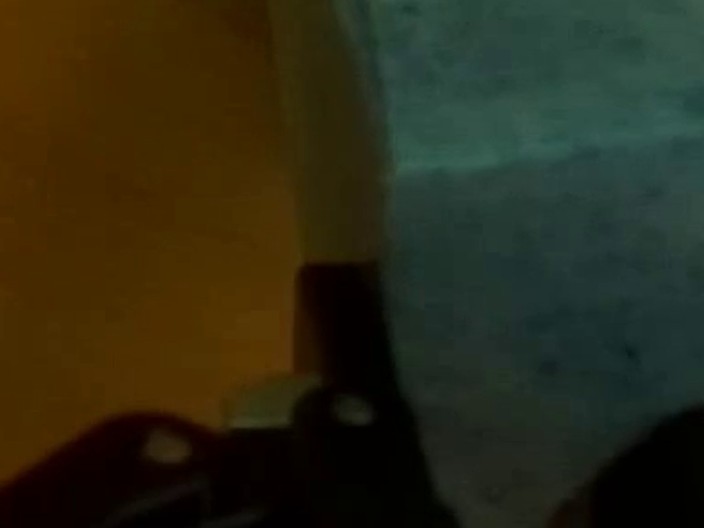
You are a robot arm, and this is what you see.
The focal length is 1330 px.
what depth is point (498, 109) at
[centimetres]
Looks like 12.7 cm.
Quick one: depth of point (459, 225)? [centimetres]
12.3 cm.
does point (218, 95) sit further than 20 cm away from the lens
yes
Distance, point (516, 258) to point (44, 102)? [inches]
I get 7.8 in.
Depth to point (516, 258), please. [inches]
That's 4.9 in.
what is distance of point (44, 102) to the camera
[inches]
Point (44, 102) sits about 11.8 in away.
